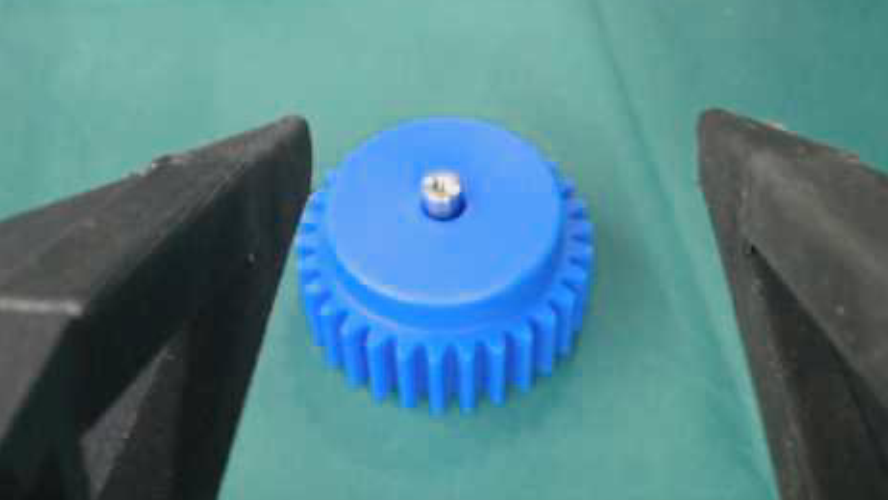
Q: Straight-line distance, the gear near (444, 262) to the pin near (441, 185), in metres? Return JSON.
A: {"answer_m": 0.026}
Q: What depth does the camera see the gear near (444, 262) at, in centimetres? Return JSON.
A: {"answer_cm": 36.2}
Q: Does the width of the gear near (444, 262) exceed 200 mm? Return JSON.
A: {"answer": false}
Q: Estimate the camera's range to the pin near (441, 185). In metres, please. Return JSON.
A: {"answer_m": 0.376}
